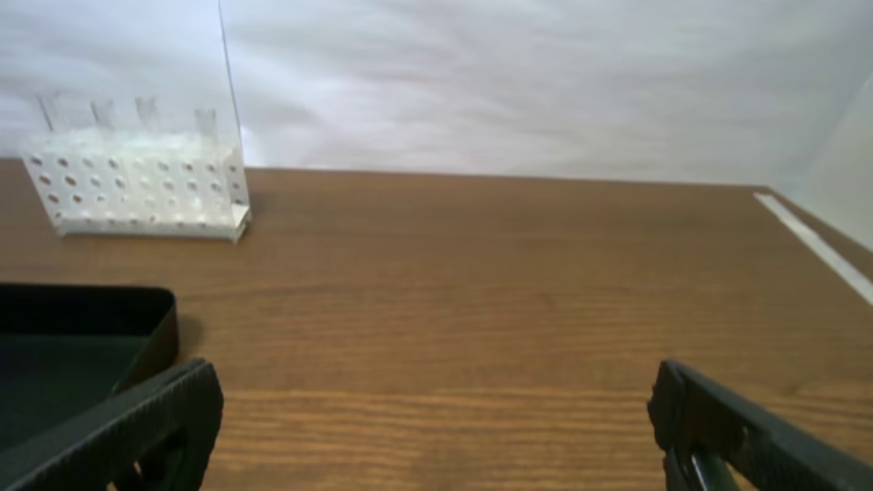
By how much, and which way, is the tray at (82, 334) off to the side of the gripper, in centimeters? left by 27.2 centimeters
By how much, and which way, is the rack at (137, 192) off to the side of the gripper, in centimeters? left by 30.9 centimeters
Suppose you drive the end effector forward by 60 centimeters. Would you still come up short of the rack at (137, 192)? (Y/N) N
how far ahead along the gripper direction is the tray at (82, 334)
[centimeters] 15.2 centimeters
